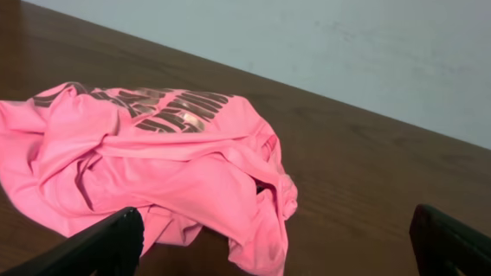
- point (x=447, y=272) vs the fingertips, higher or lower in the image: Lower.
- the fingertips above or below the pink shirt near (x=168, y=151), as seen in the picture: Below.
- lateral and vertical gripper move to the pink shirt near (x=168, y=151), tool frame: 10.8cm left / 8.8cm down.
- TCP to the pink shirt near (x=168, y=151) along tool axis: 18.0cm.
